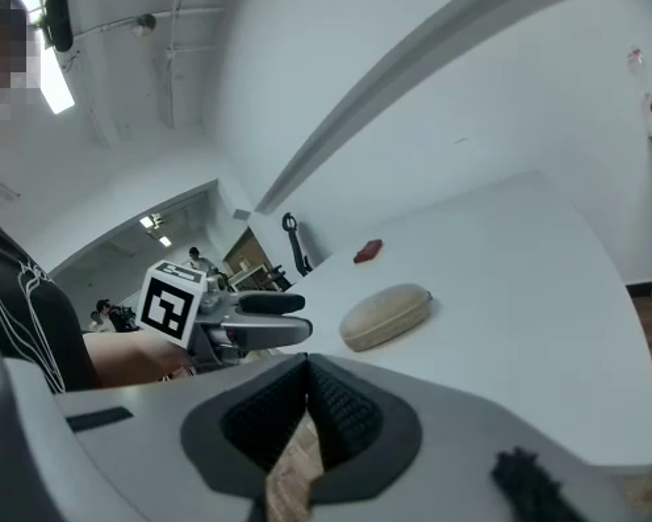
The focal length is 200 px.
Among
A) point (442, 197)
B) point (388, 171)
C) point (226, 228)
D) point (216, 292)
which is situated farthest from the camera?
point (226, 228)

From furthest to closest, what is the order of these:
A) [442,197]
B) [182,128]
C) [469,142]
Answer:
[182,128], [442,197], [469,142]

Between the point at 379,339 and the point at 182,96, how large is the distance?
111.56 inches

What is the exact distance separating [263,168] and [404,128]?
1.29m

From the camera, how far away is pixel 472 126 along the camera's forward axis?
68.8cm

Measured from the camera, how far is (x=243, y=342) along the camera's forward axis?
192 millimetres

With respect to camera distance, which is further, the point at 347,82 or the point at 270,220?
the point at 270,220

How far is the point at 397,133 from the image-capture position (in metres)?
0.94

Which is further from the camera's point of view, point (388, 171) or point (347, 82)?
point (388, 171)

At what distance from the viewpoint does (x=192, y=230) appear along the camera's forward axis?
4952 millimetres

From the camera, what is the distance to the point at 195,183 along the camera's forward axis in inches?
78.43

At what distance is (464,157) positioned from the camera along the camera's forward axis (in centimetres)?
78.9

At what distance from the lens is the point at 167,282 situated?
0.518 ft

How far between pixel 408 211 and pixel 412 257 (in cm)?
72.6

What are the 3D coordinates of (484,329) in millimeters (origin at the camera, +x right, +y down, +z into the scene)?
(209, 91, 221)

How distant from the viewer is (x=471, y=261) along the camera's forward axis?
37.1cm

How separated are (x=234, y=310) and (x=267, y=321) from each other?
0.155 ft

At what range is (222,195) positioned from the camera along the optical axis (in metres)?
2.33

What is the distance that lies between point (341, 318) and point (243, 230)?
10.230 ft

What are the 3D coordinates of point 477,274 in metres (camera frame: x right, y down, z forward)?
(0.281, 0.026, 0.324)

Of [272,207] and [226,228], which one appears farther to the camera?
[226,228]

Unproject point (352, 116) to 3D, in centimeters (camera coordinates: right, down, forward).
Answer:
(17.7, -86.9, 103.4)

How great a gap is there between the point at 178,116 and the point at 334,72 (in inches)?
86.83
